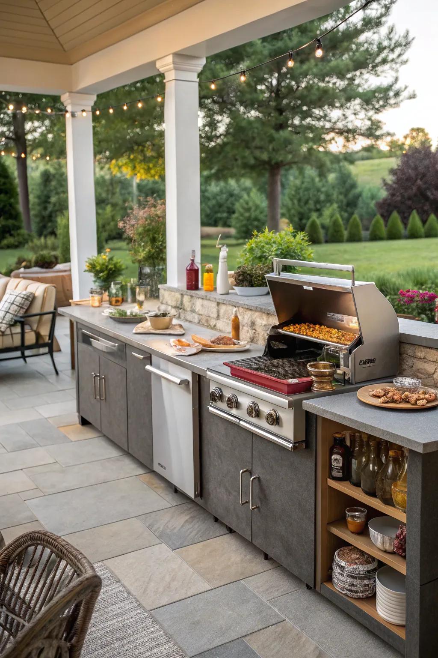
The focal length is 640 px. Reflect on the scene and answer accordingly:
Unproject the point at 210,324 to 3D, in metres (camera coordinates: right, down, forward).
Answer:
(-0.06, -0.03, 4.55)

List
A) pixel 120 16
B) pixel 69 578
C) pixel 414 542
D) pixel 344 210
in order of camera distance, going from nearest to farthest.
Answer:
pixel 69 578
pixel 414 542
pixel 120 16
pixel 344 210

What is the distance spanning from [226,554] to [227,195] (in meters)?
11.8

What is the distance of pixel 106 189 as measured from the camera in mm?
15602

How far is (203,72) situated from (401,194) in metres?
4.10

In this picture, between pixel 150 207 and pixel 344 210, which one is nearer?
pixel 150 207

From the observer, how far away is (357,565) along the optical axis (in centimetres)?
265

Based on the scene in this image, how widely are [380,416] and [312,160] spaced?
9.14m

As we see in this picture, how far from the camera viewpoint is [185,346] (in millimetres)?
3789

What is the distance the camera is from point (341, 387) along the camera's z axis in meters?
2.89

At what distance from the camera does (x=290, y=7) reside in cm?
365

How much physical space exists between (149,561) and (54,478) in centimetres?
125

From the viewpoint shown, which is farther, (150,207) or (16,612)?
(150,207)

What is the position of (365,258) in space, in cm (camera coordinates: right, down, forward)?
(276, -132, 1206)

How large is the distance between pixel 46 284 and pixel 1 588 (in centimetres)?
510

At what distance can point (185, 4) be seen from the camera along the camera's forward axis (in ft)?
14.8

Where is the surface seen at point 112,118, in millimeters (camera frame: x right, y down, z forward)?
(-2002, -3967, 12078)

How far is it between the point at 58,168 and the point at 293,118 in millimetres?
6963

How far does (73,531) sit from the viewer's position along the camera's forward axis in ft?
11.4

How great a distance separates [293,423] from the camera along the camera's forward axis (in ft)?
8.93

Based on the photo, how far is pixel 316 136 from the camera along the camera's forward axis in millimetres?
10945

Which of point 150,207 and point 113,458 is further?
point 150,207

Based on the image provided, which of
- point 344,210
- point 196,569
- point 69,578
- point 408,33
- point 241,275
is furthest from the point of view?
point 344,210
